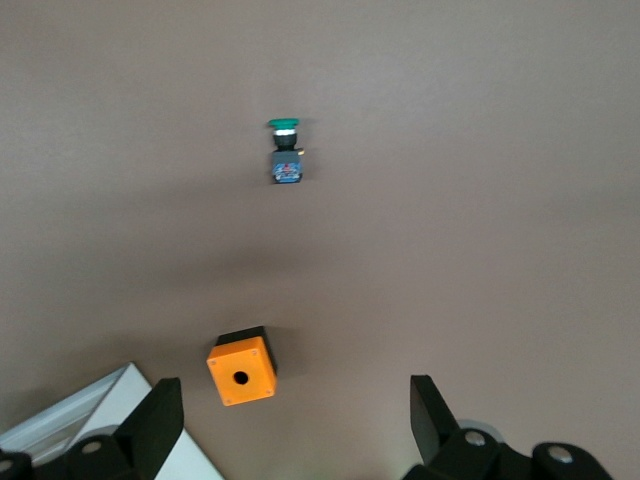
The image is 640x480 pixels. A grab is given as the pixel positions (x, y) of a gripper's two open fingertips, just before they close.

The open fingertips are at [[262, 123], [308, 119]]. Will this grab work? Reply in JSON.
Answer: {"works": true}

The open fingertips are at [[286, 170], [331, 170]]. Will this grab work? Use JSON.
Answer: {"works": false, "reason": "finger_hits_object"}

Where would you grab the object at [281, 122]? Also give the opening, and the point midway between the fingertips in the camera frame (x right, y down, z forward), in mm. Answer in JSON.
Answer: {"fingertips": [[266, 150], [311, 150]], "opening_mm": 59, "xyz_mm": [-43, -118, 499]}

